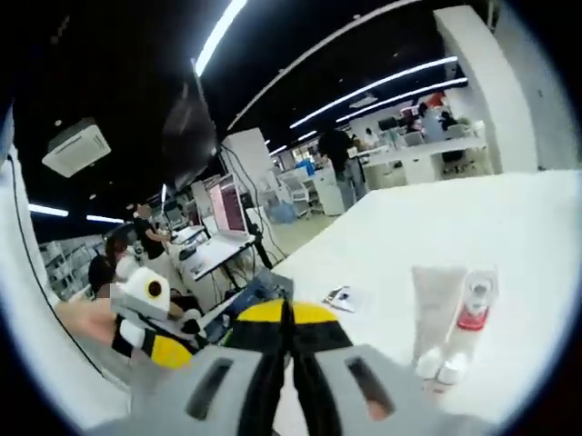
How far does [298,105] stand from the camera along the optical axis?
4.33 m

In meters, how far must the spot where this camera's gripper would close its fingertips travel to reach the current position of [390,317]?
0.27

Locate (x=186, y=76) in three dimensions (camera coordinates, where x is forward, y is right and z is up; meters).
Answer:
(0.422, -0.331, 0.455)

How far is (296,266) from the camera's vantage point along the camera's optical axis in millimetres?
629

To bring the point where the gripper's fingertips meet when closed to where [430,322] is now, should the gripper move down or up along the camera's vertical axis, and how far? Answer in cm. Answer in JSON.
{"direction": "down", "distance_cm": 5.9}

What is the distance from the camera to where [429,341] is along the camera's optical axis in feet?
0.47

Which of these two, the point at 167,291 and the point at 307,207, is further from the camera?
the point at 307,207

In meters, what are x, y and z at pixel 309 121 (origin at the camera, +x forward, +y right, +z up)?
(4.775, 0.554, 2.651)

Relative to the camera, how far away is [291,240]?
286.5 cm

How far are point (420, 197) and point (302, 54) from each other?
274.6 centimetres

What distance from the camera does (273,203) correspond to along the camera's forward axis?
4.11m

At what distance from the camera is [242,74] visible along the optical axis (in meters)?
2.27

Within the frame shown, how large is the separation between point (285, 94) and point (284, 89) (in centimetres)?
30.1

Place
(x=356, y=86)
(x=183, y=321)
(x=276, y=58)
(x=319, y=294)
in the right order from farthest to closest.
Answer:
1. (x=356, y=86)
2. (x=276, y=58)
3. (x=183, y=321)
4. (x=319, y=294)

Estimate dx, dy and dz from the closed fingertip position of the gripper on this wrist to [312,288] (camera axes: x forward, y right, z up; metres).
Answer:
(0.356, 0.050, -0.136)

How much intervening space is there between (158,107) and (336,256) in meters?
2.90

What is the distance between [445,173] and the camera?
2.15m

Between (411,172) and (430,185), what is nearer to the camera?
(430,185)

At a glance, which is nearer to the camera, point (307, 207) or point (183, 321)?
point (183, 321)

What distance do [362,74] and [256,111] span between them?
8.544 feet

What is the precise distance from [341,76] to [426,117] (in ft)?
6.61

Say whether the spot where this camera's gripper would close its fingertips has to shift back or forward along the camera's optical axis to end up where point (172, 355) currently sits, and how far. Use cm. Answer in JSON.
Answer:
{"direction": "back", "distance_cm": 2.4}

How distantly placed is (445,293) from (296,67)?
358.9 cm

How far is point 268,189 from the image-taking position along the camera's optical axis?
4199 millimetres

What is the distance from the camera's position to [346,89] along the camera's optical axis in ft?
12.41

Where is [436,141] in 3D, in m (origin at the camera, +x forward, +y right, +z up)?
(2.633, 2.806, 1.458)

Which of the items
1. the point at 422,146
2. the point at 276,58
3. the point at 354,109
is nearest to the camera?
the point at 276,58
